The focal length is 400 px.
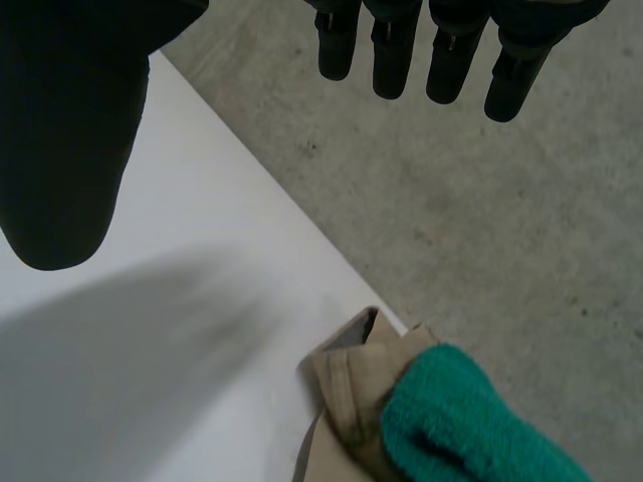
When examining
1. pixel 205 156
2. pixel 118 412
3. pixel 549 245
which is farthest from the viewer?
pixel 549 245

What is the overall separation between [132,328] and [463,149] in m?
0.48

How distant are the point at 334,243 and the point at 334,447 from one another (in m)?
0.40

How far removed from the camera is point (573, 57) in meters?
0.49

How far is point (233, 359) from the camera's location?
24.8 cm

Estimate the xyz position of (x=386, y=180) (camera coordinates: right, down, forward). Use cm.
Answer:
(9.8, -8.3, 57.1)

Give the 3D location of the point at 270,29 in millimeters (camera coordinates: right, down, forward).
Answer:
(-68, -300, 566)

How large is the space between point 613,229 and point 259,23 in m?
0.56

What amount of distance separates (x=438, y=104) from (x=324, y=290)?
0.30 metres

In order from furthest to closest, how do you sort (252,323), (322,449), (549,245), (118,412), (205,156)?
(549,245) > (205,156) > (252,323) > (322,449) > (118,412)

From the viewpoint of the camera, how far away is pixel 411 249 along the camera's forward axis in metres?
0.58

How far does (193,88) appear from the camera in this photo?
60.4cm

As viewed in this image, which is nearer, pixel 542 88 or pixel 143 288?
pixel 143 288

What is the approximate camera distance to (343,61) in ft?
0.48

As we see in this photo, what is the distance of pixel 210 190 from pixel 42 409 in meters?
0.27

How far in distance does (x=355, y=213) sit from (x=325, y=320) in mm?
242

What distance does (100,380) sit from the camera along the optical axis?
6.81 inches

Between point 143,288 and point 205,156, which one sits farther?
point 205,156

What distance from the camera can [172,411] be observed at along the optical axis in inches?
7.47

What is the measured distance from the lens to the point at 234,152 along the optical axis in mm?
546

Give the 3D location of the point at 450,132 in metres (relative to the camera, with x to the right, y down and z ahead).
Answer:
(0.181, -0.145, 0.540)

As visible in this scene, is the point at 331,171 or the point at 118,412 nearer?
the point at 118,412

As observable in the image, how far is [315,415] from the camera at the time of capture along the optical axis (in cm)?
27.0
